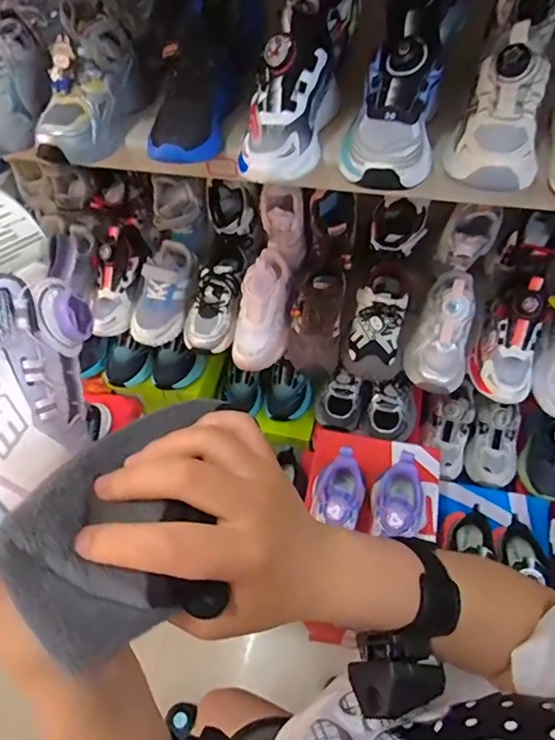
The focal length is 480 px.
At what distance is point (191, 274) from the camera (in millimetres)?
860

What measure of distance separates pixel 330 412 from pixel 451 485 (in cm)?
29.7

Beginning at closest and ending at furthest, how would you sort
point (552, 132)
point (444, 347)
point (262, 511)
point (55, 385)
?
point (262, 511)
point (55, 385)
point (552, 132)
point (444, 347)

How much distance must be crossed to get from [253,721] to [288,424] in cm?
53.6

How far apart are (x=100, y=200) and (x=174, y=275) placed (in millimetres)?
178

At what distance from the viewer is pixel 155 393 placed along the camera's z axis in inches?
40.59

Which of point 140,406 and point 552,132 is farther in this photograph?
point 140,406

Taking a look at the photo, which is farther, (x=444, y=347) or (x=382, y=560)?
(x=444, y=347)

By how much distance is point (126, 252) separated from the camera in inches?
32.65

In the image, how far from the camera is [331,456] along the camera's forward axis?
90.8 cm

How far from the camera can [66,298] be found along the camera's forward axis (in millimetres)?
256

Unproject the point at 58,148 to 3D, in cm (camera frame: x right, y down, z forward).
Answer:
(-24.5, -24.7, 53.7)

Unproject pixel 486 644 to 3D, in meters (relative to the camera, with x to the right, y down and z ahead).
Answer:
(0.144, 0.188, 0.331)

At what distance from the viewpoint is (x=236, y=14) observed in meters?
0.550

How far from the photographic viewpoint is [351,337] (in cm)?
77.7

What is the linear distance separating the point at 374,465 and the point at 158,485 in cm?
75.2

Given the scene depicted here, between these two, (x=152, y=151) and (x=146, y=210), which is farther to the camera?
(x=146, y=210)

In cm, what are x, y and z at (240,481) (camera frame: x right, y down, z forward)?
(-1.7, 5.2, 22.3)

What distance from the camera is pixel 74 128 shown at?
20.87 inches

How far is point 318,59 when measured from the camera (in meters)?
0.487

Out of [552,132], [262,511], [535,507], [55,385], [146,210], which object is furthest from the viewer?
[535,507]

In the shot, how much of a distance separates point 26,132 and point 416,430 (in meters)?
0.853

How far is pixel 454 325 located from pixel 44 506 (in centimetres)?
64.7
